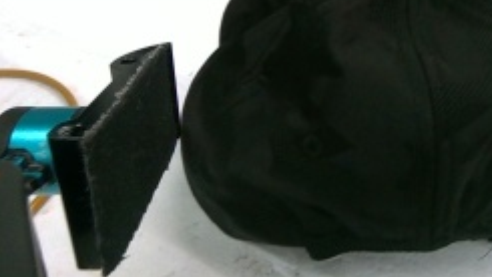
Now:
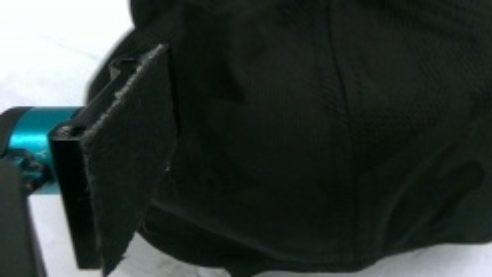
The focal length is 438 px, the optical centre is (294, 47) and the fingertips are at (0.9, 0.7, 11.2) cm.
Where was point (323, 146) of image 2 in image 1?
[408, 113]
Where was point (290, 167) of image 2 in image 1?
[379, 135]
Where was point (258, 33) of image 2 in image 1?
[352, 23]
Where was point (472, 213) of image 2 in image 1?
out of view
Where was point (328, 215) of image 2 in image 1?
[410, 182]
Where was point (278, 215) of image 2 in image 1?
[366, 181]
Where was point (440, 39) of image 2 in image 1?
out of view
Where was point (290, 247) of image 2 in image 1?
[375, 216]
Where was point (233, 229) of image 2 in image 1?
[324, 197]
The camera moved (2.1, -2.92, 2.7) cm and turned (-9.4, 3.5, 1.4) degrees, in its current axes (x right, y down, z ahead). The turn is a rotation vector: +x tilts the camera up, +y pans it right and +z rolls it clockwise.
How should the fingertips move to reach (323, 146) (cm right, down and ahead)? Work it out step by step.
In image 1: (408, 113)
Lens distortion: small
With the camera's turn undone = (408, 113) rotated by (9.4, -3.5, -1.4) degrees = (379, 38)
Disparity in y = 38 − 146 = -108 px
Pixels from centre = 38 − 47 = -9 px
Depth = (focal length × move down − pixels from centre × move ahead) ÷ disparity = (438 × (-2.92) − (-9) × 2.7) ÷ (-108) = (-1278.96 − (-24.3)) ÷ (-108) = -1254.66 ÷ (-108) = 11.6 cm
Right of the camera = (x − centre x) × depth ÷ focal length = (323 − 294) × 11.6 ÷ 438 = 0.8 cm
Down from the camera = (y − centre y) × depth ÷ focal length = (146 − 47) × 11.6 ÷ 438 = 2.6 cm
From the fingertips = (right, down, depth) − fingertips = (0.8, 2.6, 11.6) − (0.9, 0.7, 11.2) = (-0.1, 1.9, 0.4) cm
Would the fingertips close on that exact spot? no
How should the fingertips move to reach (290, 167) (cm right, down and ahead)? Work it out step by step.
In image 1: (379, 135)
Lens distortion: small
With the camera's turn undone = (379, 135) rotated by (9.4, -3.5, -1.4) degrees = (351, 60)
Disparity in y = 60 − 167 = -107 px
Pixels from centre = 60 − 47 = 13 px
Depth = (focal length × move down − pixels from centre × move ahead) ÷ disparity = (438 × (-2.92) − 13 × 2.7) ÷ (-107) = (-1278.96 − 35.1) ÷ (-107) = -1314.06 ÷ (-107) = 12.3 cm
Right of the camera = (x − centre x) × depth ÷ focal length = (290 − 294) × 12.3 ÷ 438 = -0.1 cm
Down from the camera = (y − centre y) × depth ÷ focal length = (167 − 47) × 12.3 ÷ 438 = 3.4 cm
From the fingertips = (right, down, depth) − fingertips = (-0.1, 3.4, 12.3) − (0.9, 0.7, 11.2) = (-1.0, 2.7, 1.1) cm
Would the fingertips close on that exact spot? no
